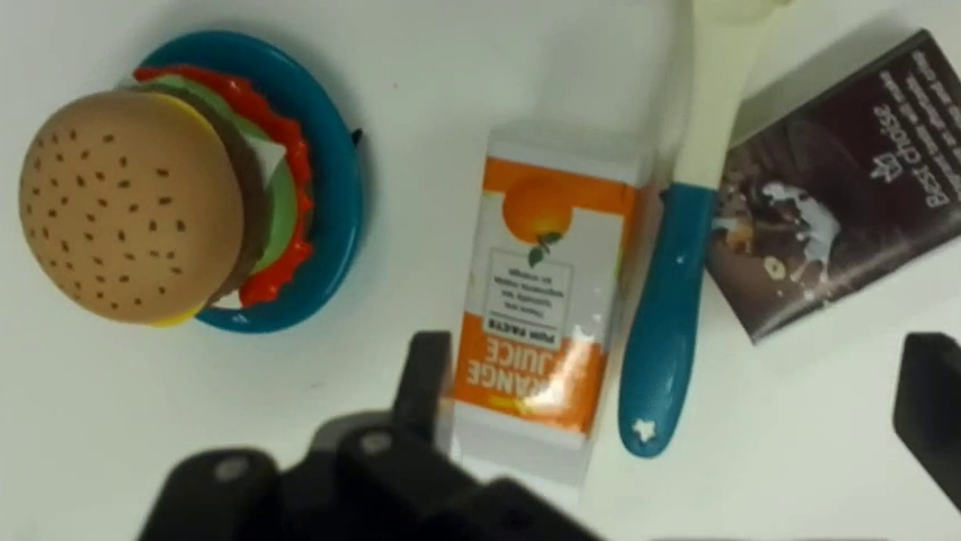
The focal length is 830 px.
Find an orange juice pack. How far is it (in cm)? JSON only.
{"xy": [536, 298], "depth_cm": 20.3}
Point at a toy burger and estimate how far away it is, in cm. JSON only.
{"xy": [131, 207], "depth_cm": 21.2}
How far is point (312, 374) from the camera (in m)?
0.286
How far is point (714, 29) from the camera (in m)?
0.214
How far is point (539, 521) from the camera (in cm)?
9.2
